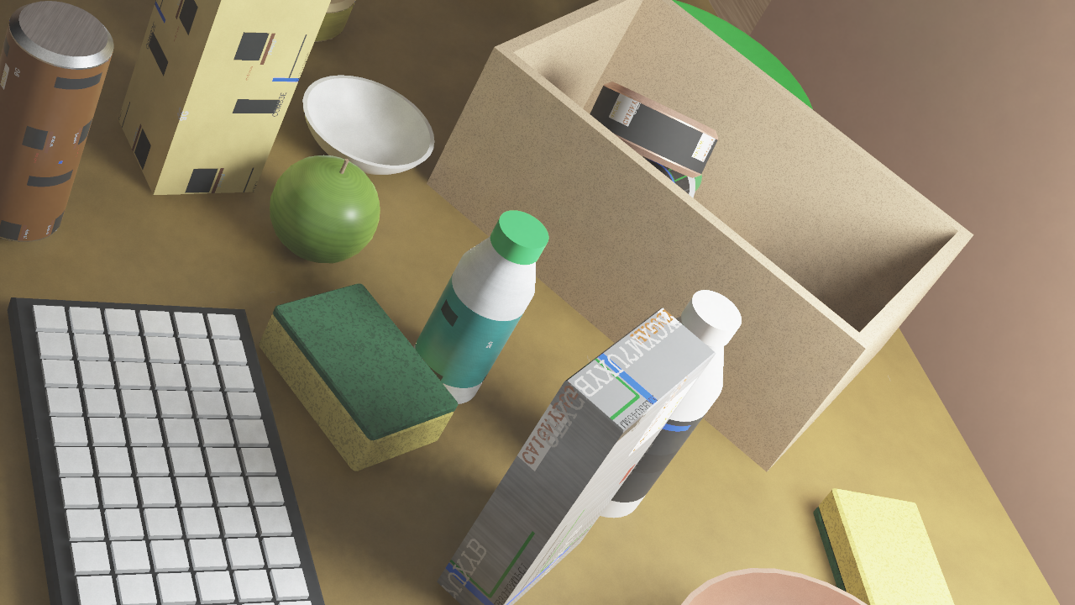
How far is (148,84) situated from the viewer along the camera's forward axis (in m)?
0.942

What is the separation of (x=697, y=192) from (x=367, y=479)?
426mm

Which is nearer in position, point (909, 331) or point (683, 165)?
point (683, 165)

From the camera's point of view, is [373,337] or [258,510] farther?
[373,337]

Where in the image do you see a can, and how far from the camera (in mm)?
[655, 129], 1008 mm

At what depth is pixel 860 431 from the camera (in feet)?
3.533

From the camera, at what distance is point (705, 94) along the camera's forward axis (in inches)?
45.11

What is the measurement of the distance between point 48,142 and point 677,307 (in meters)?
0.396

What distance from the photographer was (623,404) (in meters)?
0.733

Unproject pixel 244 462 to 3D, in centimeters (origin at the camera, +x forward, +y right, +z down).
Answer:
(81.1, -15.2, 8.3)

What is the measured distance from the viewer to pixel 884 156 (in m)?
1.385

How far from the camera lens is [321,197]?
0.924m

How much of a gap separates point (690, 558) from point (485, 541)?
173 mm

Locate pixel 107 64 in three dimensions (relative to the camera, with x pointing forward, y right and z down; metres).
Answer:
(0.816, -0.224, -0.124)

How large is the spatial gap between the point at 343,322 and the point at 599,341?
0.205 meters

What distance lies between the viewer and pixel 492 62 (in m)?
1.001

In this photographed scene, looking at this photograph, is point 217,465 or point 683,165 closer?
point 217,465

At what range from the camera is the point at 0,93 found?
81.4 cm
